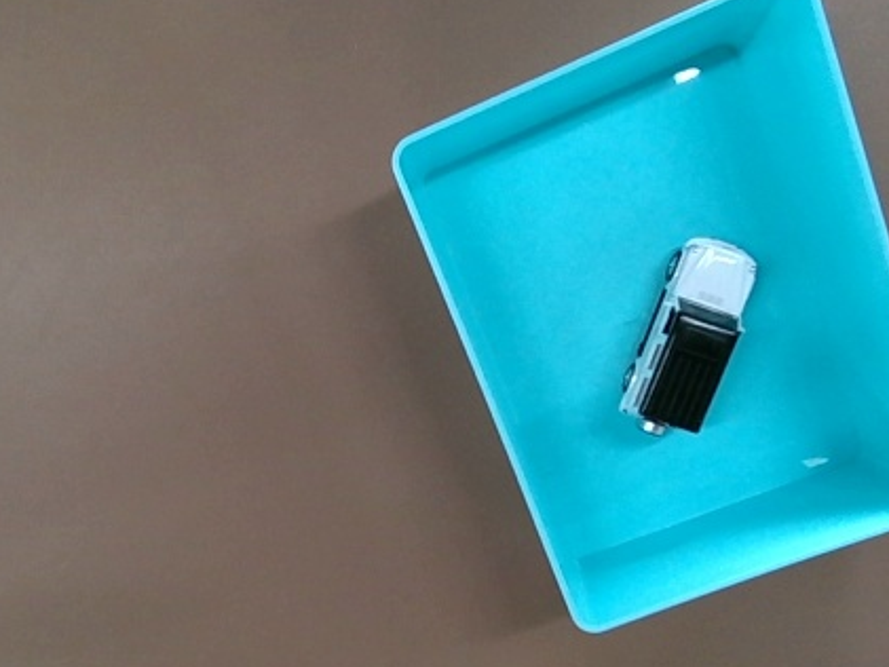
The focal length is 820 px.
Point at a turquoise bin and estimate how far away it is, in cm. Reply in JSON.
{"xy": [706, 125], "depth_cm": 54.1}
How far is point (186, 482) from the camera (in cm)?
62.1
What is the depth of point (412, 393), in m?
0.594
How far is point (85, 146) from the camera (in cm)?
57.2
